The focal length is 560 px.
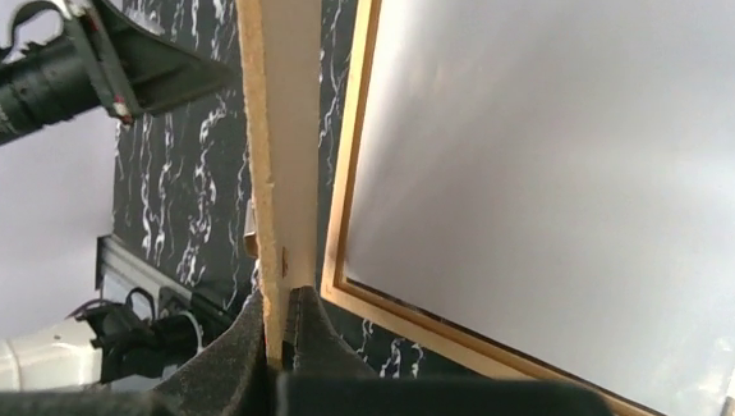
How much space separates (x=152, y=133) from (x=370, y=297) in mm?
437

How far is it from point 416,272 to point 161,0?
1.701ft

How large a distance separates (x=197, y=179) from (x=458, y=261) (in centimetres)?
38.2

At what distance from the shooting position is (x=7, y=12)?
0.71 meters

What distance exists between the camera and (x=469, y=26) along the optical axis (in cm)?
43.0

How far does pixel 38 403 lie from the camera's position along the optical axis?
0.03m

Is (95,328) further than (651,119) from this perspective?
Yes

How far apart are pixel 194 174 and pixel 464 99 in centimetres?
38.9

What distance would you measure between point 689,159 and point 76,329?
1.920 ft

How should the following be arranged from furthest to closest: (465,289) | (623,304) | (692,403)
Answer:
(465,289)
(623,304)
(692,403)

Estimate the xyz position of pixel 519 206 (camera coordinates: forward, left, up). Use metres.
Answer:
(0.410, -0.108, 0.001)

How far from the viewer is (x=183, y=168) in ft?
2.32

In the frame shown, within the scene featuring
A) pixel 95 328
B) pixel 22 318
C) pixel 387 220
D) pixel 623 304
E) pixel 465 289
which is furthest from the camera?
pixel 22 318

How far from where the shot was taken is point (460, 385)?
3.4 centimetres

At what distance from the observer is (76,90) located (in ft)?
1.24

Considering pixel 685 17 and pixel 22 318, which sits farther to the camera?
pixel 22 318

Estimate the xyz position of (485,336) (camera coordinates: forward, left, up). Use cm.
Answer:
(43.1, -8.9, -9.8)

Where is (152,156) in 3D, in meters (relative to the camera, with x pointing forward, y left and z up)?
(0.760, 0.304, 0.072)

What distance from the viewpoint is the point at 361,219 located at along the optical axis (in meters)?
0.51

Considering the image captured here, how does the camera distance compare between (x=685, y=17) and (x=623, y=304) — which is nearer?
(x=685, y=17)

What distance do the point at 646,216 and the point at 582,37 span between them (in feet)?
0.40

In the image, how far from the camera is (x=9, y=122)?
37.3 cm

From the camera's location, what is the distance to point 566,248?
1.279ft
